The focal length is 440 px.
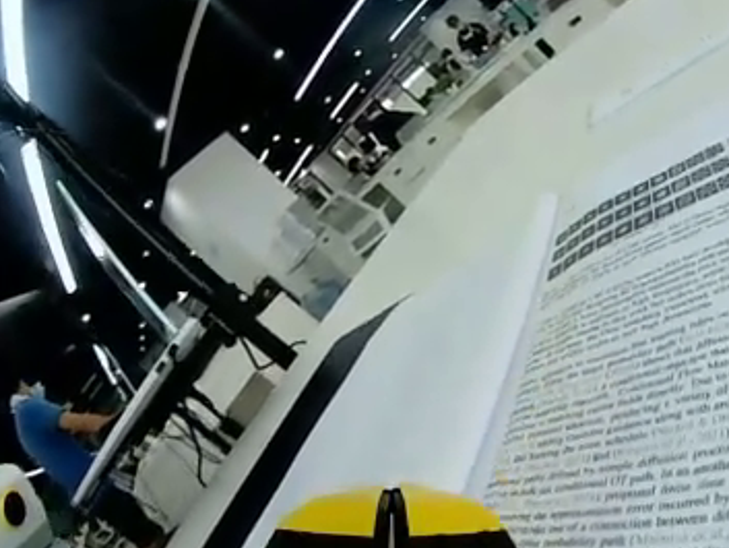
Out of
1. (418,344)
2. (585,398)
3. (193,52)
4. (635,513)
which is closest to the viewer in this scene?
(635,513)

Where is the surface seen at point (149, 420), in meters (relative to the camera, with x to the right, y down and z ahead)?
(-0.250, 0.165, 0.440)

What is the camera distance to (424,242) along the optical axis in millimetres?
487

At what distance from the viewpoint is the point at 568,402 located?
119 millimetres

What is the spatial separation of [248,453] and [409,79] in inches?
224.75

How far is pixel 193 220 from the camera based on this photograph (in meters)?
4.52

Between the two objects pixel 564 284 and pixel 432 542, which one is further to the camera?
pixel 564 284

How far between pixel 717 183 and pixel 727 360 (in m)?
0.08

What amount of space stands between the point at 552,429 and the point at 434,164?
263.8 centimetres

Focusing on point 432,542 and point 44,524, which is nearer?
point 432,542

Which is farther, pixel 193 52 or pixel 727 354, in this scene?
pixel 193 52

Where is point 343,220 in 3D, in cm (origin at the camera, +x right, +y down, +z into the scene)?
(-16.3, -42.3, 341.8)

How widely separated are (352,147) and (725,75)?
5.56 meters

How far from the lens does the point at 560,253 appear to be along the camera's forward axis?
196mm

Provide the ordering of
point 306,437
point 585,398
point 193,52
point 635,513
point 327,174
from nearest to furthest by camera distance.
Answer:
1. point 635,513
2. point 585,398
3. point 306,437
4. point 193,52
5. point 327,174

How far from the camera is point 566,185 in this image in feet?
0.88

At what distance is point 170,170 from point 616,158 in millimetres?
5254

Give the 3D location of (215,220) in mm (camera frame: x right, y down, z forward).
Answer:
(-1567, -578, 4408)

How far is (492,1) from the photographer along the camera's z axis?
15.208ft

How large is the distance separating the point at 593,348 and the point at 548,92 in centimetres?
55.5

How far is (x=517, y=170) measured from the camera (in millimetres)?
391

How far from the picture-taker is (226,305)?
0.60 meters

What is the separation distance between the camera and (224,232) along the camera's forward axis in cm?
438.6
